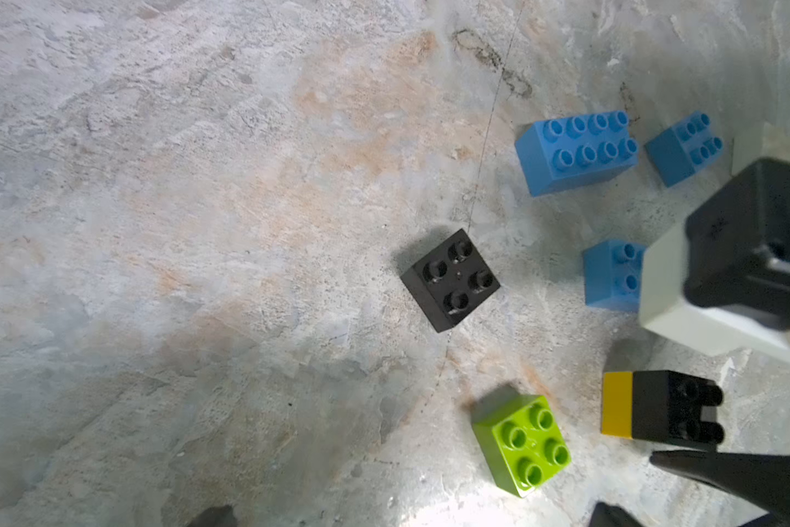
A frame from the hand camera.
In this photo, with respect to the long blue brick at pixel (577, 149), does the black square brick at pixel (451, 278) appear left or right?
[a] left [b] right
a
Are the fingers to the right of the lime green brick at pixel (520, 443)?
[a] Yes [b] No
b
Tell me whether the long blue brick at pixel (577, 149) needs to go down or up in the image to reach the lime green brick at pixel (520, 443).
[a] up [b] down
b
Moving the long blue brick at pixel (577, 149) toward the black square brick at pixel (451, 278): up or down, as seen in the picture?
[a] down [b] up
a
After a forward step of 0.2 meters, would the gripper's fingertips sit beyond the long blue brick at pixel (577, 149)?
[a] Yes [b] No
a
